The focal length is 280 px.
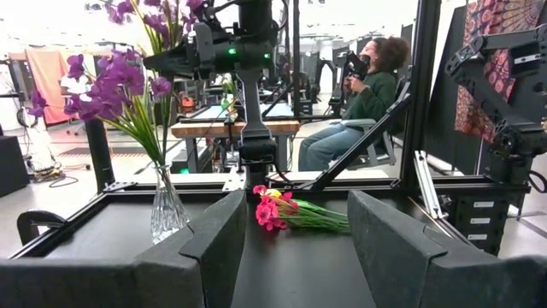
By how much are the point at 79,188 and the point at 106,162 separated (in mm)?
908

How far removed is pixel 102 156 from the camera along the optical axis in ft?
7.75

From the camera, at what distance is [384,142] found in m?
2.17

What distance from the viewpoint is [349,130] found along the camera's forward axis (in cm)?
217.2

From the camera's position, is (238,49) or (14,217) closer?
(238,49)

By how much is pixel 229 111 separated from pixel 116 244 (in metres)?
1.51

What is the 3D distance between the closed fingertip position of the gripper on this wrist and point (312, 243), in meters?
0.41

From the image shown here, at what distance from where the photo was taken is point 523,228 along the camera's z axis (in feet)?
6.85

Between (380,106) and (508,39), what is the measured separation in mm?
1462

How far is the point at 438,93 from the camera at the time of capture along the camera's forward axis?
10.137ft

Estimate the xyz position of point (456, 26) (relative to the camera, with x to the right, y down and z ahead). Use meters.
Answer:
(1.895, -1.347, 2.858)

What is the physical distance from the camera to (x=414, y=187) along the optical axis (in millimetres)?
643

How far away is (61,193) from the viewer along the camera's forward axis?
9.282ft

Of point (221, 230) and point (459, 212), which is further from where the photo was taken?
point (459, 212)

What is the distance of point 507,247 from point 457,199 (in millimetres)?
1778

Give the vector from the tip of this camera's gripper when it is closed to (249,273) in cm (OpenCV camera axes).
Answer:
(-4.8, 15.8, 30.8)

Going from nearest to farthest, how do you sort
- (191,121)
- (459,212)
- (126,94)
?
1. (126,94)
2. (459,212)
3. (191,121)

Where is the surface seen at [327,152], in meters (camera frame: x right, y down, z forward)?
(0.399, -0.027, 2.109)

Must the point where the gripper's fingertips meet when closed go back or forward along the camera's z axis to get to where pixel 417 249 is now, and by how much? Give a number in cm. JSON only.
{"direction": "back", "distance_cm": 4.6}

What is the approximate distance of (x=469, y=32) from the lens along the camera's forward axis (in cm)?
263.1

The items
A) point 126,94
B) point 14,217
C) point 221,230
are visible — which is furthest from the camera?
point 14,217

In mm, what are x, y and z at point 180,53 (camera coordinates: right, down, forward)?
(-137, -149, 399)

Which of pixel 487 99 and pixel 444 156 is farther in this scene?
pixel 444 156

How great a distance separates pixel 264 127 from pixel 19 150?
3540mm

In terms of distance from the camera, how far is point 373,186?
0.68 m

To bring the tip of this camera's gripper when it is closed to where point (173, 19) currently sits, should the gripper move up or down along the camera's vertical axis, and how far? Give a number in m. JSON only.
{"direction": "up", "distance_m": 0.204}

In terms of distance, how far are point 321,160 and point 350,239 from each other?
1642 mm
